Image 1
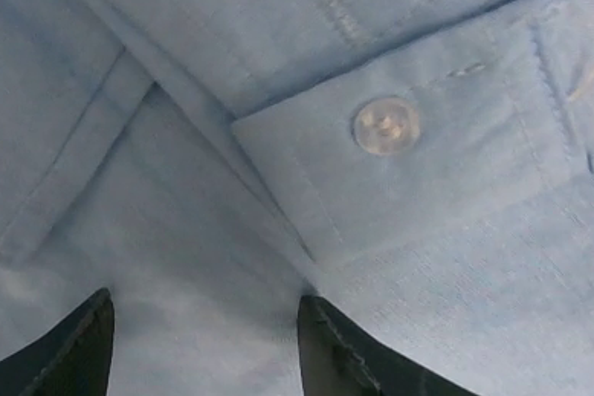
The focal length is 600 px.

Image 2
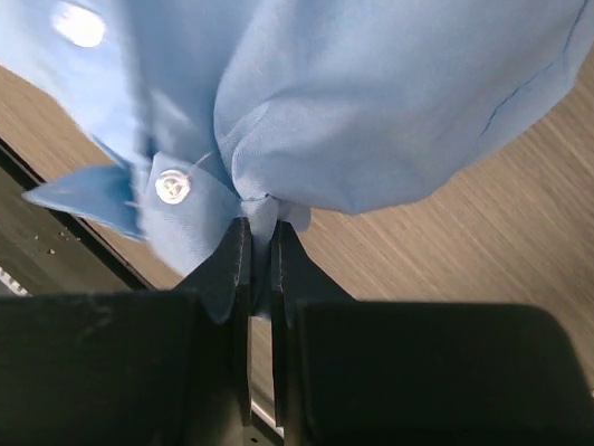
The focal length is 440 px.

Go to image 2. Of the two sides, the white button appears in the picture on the left.
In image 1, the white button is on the right.
